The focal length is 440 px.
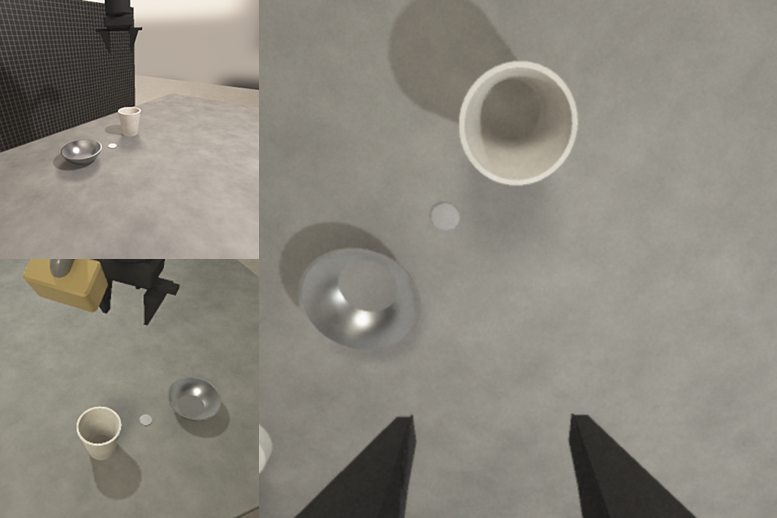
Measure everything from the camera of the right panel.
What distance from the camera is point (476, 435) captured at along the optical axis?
0.471 meters

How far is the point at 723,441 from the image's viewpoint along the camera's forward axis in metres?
0.500

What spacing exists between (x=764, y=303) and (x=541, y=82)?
0.977 ft

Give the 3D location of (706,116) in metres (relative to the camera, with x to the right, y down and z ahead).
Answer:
(0.141, -0.107, 0.343)

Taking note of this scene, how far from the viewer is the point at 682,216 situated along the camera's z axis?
377 millimetres

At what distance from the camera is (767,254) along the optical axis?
0.399 metres

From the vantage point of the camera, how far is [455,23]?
302 mm

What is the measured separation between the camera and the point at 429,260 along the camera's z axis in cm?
37.7

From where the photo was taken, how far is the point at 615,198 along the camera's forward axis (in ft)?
1.200

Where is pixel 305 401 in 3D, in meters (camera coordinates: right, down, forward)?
(-0.220, 0.148, 0.435)

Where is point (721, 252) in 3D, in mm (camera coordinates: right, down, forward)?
(176, -5, 395)

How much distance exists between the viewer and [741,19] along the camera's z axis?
31.7 cm

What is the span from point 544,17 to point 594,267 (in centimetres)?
19.8

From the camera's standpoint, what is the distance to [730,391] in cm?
46.8
